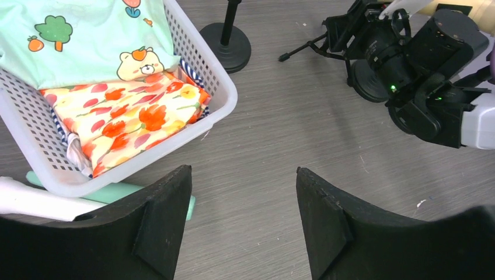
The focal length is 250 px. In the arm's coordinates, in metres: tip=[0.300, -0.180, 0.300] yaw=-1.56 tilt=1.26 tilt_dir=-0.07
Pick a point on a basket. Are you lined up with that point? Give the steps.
Basket: at (227, 99)
Where the gripper would land if lowered vertically: (204, 215)
Offset right in the picture ≈ 0.015 m
Offset up in the picture ≈ 0.150 m
Picture right, in the arm's axes = (cos(yaw), sin(yaw)) = (cos(-1.56), sin(-1.56)) = (0.011, -1.000)
Picture up, in the arm's axes = (-sin(yaw), cos(yaw)) = (1.000, 0.011)
Move = offset right · picture right + offset up · picture up = 0.015 · (0.011, -1.000) + 0.150 · (1.000, 0.011) = (0.150, -0.013) m
Goal = tip + move = (0.300, -0.180) + (0.150, -0.013) = (0.450, -0.193) m
Length of the move = √(0.150² + (-0.013)²) = 0.151 m
Lined up (within 0.02 m)? 0.151 ≥ 0.02, so no
